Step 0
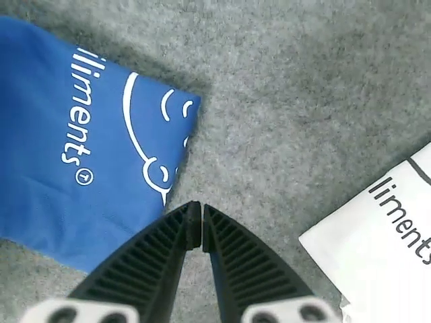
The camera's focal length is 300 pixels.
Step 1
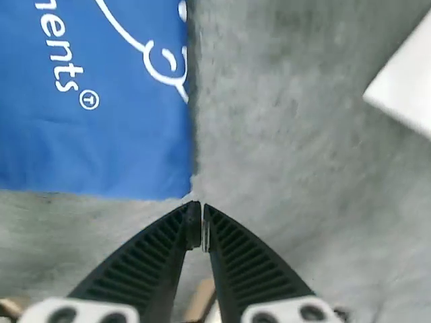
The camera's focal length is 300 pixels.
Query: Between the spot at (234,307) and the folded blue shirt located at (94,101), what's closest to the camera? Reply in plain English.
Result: The spot at (234,307) is in front.
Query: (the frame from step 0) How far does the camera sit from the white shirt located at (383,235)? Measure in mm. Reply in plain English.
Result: Approximately 232 millimetres.
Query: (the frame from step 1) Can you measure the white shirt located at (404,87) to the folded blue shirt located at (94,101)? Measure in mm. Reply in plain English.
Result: It's about 193 millimetres.
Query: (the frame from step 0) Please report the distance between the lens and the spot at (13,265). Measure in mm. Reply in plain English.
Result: The camera is 251 millimetres from the spot at (13,265).
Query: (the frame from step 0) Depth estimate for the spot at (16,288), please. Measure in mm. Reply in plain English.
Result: Depth: 257 millimetres.
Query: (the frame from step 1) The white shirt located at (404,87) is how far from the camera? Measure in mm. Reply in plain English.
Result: 182 millimetres.
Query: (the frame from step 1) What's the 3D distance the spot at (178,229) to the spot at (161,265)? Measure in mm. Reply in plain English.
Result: Around 22 millimetres.
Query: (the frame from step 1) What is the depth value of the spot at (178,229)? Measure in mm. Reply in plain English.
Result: The spot at (178,229) sits about 114 millimetres away.
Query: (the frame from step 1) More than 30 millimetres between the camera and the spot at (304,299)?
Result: yes
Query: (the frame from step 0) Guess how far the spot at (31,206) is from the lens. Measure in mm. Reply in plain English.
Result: Maybe 229 millimetres.
